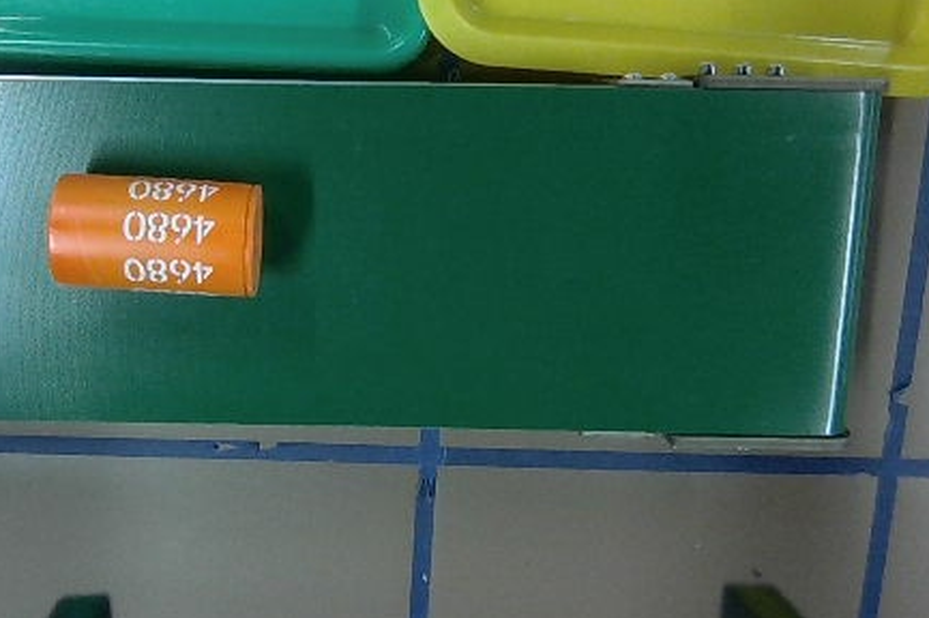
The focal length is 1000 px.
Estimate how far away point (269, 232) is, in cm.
42.4
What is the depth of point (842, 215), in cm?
41.7
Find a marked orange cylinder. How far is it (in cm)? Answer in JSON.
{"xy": [121, 230], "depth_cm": 39.1}
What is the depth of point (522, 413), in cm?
43.4
